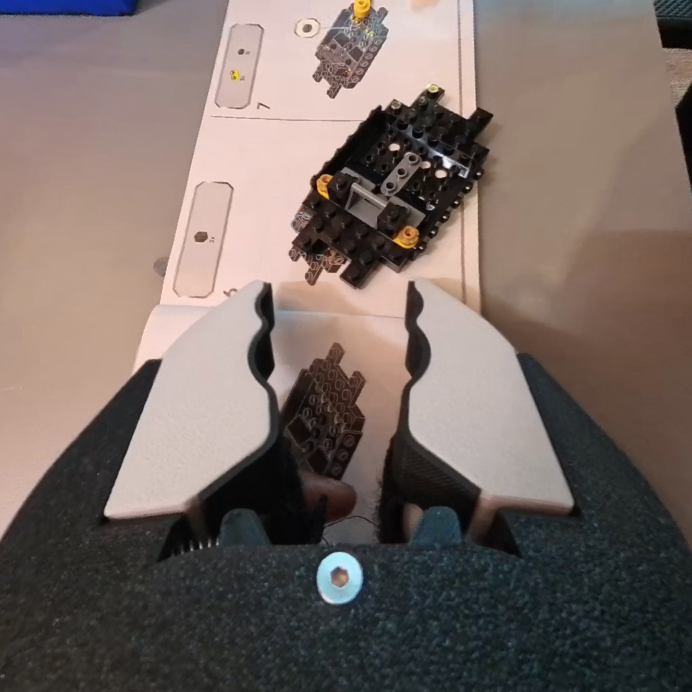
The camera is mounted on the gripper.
If you measured straight from the part-built black lego model @ (x=393, y=192) to the open instruction booklet @ (x=259, y=157) with a ruler, what would you get? No need to be exact.
about 3 inches
How far does the point at (x=142, y=273) lie from the point of view of this shot? No need to be exact.
about 6 inches
i need the depth for the open instruction booklet @ (x=259, y=157)
No need to be exact.
about 7 inches
How far would I have to move to get from the point at (x=418, y=353) to the point at (x=193, y=236) in a straight line? No need to be exact.
about 5 inches
Check whether the distance from the camera to the part-built black lego model @ (x=393, y=192) exceeds 4 inches. True or false?
true
Is the point at (x=337, y=248) less than 8.7 inches out from the lens? True or false?
true
Say the depth of the point at (x=267, y=203). No need to be exact.
about 6 inches
What's the distance to the point at (x=524, y=482) from the camera position? No need to be exact.
about 3 inches
